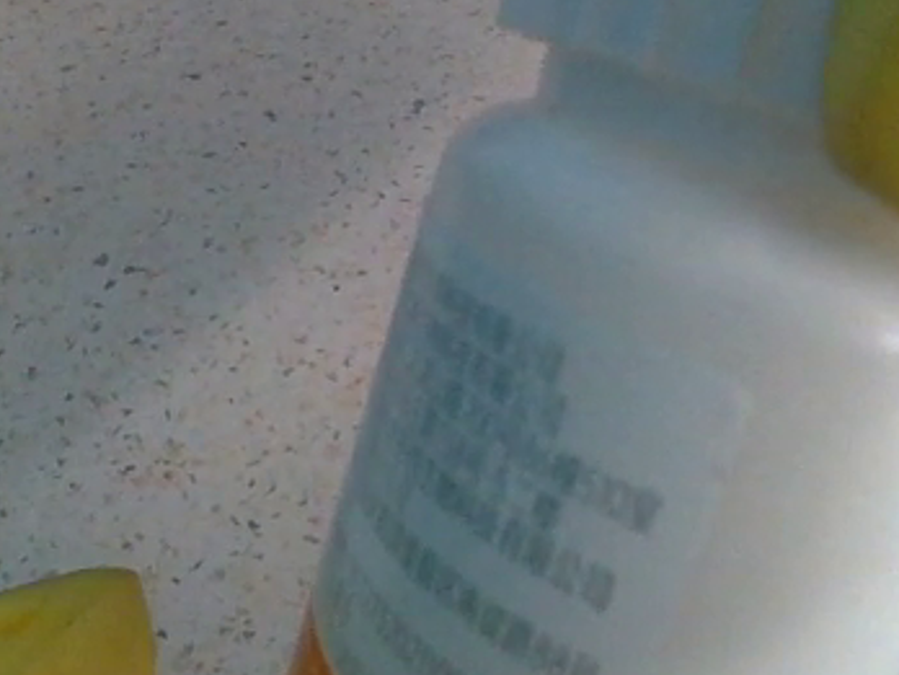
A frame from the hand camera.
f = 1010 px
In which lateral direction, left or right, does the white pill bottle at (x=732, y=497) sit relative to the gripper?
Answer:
right
